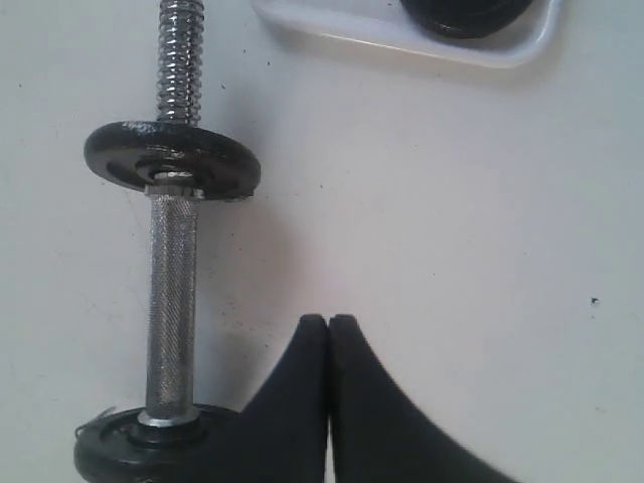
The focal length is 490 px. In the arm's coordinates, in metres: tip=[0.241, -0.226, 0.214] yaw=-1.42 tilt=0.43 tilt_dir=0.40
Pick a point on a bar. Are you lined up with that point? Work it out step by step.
Bar: at (172, 291)
Spot straight below the gripper: (356, 286)
Offset right in the image ≈ -0.096 m
Offset up in the image ≈ 0.001 m
Image right, in the arm's axes = (cos(yaw), sin(yaw)) = (cos(-1.42), sin(-1.42)) = (0.150, -0.989)
Image up, in the arm's axes = (-sin(yaw), cos(yaw)) = (0.989, 0.150)
Move = offset right · image right + offset up · image up = -0.096 · (0.150, -0.989) + 0.001 · (0.989, 0.150) = (-0.013, 0.095) m
Goal = tip + move = (0.241, -0.226) + (-0.013, 0.095) = (0.228, -0.131) m
Length of the move = √((-0.013)² + 0.095²) = 0.096 m
Lined up (within 0.02 m)? 0.096 ≥ 0.02, so no
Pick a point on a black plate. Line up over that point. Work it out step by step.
Black plate: at (463, 15)
Spot straight below the gripper: (356, 286)
Offset right in the image ≈ 0.064 m
Offset up in the image ≈ 0.163 m
Image right, in the arm's axes = (cos(yaw), sin(yaw)) = (cos(-1.42), sin(-1.42)) = (0.150, -0.989)
Image up, in the arm's axes = (-sin(yaw), cos(yaw)) = (0.989, 0.150)
Move = offset right · image right + offset up · image up = 0.064 · (0.150, -0.989) + 0.163 · (0.989, 0.150) = (0.171, -0.039) m
Goal = tip + move = (0.241, -0.226) + (0.171, -0.039) = (0.412, -0.265) m
Length of the move = √(0.171² + (-0.039)²) = 0.175 m
Already lined up (within 0.02 m)? 0.175 ≥ 0.02, so no
